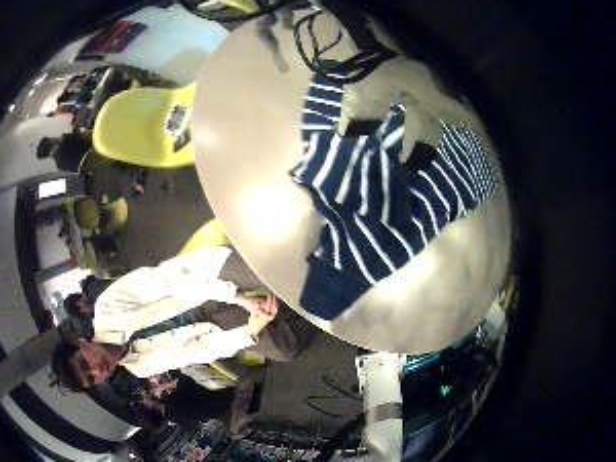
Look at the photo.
How far back from point (x=272, y=124) is point (x=247, y=265) along the optical axis? by 286 millimeters
How far back from point (x=309, y=296) is point (x=159, y=185) along the optical axis? by 897 millimeters
How far back from point (x=286, y=298) is point (x=261, y=333) along the optical axis? by 276 millimeters
In this picture, how far from the camera is point (x=120, y=208)? Roughly 1102 millimeters from the viewpoint.
